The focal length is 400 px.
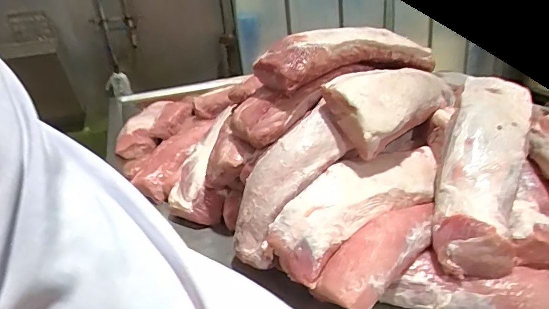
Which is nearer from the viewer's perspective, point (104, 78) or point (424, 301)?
point (424, 301)

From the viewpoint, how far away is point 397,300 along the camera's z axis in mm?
622

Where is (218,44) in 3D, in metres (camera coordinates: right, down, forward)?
(-0.329, -0.645, 2.313)

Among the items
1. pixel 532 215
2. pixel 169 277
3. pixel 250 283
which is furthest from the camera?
pixel 532 215

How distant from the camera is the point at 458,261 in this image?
0.60m

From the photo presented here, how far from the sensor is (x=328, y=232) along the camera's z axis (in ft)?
2.06

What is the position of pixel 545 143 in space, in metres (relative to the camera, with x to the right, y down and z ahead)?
(0.533, -0.021, 0.776)

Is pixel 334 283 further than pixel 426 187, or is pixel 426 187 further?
pixel 426 187

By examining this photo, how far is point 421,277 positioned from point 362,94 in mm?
322

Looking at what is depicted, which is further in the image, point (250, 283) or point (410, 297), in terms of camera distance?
point (410, 297)

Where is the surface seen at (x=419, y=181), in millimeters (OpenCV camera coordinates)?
(279, 52, 759)

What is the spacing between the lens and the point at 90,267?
19.3 cm

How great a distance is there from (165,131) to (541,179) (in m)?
1.00

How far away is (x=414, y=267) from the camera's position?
2.072 feet

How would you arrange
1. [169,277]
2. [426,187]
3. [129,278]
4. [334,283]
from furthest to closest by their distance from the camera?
[426,187] > [334,283] > [169,277] > [129,278]

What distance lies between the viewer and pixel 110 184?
0.24 metres

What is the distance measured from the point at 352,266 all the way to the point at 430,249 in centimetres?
16.1

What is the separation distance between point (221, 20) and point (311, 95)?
1.77m

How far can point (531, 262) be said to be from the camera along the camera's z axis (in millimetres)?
613

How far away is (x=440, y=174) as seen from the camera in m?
0.75

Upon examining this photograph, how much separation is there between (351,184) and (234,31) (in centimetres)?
188.0

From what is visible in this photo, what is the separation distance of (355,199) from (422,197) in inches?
6.30

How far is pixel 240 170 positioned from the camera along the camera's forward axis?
78.2 centimetres
